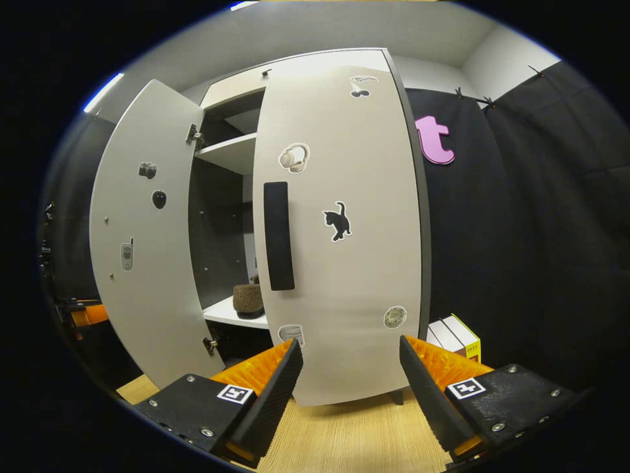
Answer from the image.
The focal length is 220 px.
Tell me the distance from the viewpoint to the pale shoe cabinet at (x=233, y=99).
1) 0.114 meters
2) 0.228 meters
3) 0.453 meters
3
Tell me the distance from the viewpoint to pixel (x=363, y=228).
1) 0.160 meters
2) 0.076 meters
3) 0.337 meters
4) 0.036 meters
3
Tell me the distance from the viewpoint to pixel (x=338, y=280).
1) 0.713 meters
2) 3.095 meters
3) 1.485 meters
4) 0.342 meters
4
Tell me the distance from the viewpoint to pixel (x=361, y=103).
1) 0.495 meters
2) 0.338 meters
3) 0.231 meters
2
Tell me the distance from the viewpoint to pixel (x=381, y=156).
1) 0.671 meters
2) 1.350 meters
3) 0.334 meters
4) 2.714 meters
3
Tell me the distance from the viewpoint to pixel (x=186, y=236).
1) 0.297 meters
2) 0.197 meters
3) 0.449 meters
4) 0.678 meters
3
